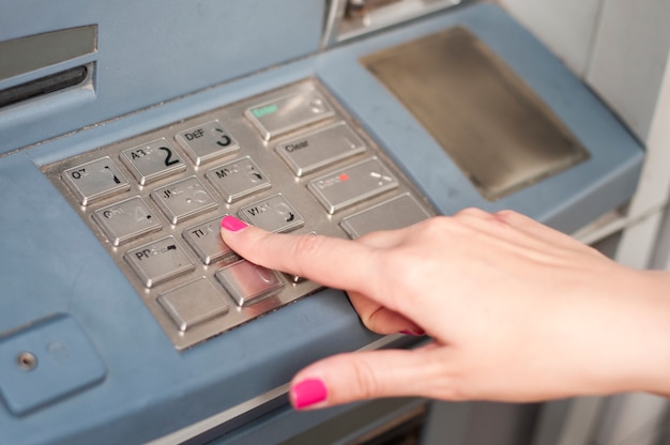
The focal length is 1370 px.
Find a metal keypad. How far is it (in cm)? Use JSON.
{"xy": [242, 182], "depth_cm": 48.2}
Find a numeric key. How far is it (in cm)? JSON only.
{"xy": [152, 160], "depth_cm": 47.9}
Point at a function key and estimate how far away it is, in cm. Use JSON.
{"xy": [320, 149], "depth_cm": 50.2}
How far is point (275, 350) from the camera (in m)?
0.446
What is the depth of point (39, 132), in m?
0.471
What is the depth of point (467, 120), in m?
0.534
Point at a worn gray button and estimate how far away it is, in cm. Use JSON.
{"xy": [352, 184], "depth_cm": 49.5}
